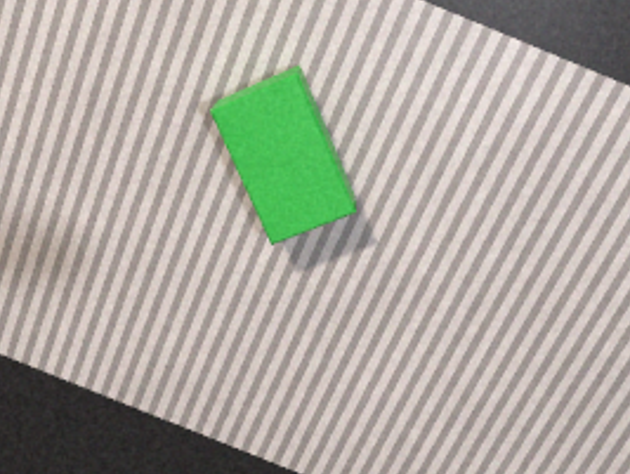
I'd like the distance from the camera to the block at (284, 156). [millimeters] Roughly is fine.

It's about 391 mm away.

please estimate depth for the surface at (565, 387)
[millimeters] Roughly is fine.

Depth: 464 mm.

Let me know the depth of the surface at (241, 121). [millimeters] Roughly is fine.

Depth: 386 mm.

In this picture, how far from the camera is the surface at (41, 470) in millimeters? Roughly is fine.

I'd estimate 495 mm.

Say whether the surface at (617, 168) is located less than 600 mm from the camera that shot this.

yes

what depth is the surface at (470, 357) at
[millimeters] Roughly is fine.

It's roughly 459 mm from the lens.

